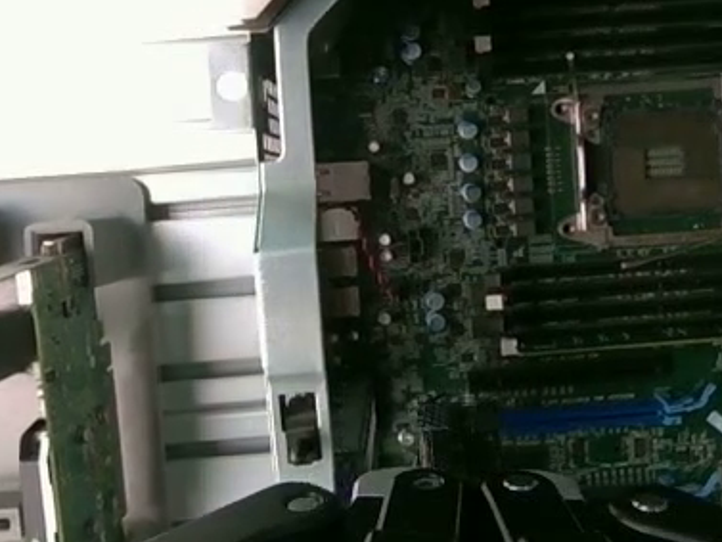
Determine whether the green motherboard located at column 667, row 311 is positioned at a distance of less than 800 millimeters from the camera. yep
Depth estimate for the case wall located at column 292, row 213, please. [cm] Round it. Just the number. 21
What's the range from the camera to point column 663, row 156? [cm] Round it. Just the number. 34
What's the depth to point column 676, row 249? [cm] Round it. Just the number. 34
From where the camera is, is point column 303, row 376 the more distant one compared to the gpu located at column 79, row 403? nope
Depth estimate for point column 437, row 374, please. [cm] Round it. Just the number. 36
